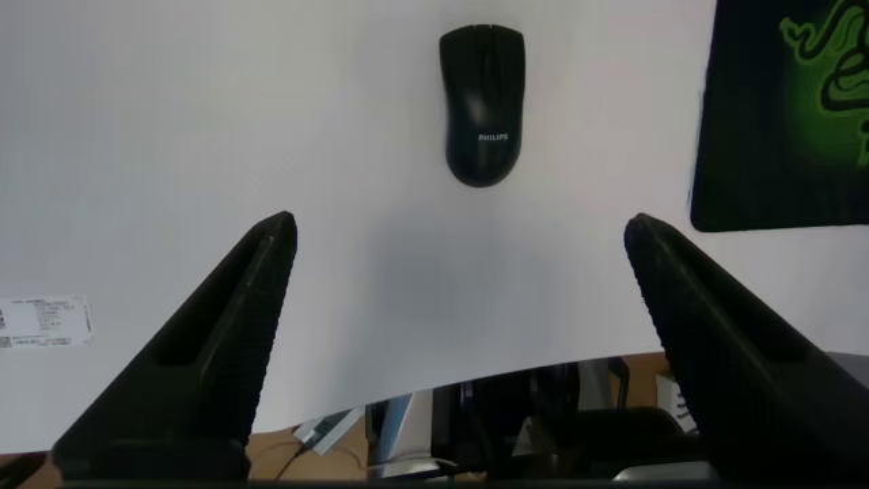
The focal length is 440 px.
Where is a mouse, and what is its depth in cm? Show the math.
Pixel: (481, 48)
Opposite edges: (447, 105), (522, 105)
Size in the image = 522 − 447 = 75 px
Actual size ≈ 5.0 cm
Depth = focal length × actual size / size in the image = 440 × 5.0 / 75 = 29.3 cm
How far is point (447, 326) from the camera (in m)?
0.359
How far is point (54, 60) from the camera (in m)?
0.280
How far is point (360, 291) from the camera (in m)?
0.342
